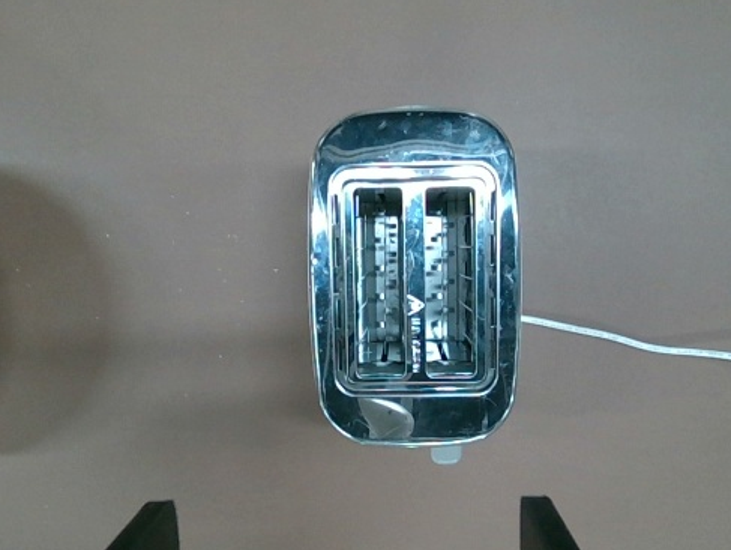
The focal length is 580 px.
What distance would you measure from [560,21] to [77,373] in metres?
0.62

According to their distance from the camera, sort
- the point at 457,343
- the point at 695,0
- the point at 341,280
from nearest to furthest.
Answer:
1. the point at 341,280
2. the point at 457,343
3. the point at 695,0

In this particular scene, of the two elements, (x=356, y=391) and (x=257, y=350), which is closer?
(x=356, y=391)

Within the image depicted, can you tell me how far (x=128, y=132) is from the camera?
2.006 feet

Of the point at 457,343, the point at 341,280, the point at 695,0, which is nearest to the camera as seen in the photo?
the point at 341,280

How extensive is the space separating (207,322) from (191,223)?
105mm

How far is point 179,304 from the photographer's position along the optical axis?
61.7 centimetres

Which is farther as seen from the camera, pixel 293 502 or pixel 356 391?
pixel 293 502

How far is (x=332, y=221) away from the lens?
42.4 cm

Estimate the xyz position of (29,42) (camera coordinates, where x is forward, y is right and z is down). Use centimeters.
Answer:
(61.3, -34.4, -23.7)

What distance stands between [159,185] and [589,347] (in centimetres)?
47.6

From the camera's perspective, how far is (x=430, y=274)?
1.573 feet

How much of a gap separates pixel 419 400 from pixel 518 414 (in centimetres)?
21.9

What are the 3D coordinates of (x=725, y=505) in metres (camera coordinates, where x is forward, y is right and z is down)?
(0.590, 0.384, 0.245)

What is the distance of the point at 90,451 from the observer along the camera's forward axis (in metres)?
0.63

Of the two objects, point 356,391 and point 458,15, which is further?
point 458,15

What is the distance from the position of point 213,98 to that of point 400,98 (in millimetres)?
190

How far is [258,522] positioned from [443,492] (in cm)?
20.3

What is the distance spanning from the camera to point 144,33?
60.5 centimetres

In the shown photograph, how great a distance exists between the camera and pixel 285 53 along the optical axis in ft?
1.96

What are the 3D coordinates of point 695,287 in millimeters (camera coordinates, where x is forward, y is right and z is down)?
(581, 339, 13)

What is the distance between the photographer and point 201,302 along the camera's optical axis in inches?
24.24

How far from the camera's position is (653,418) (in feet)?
1.94
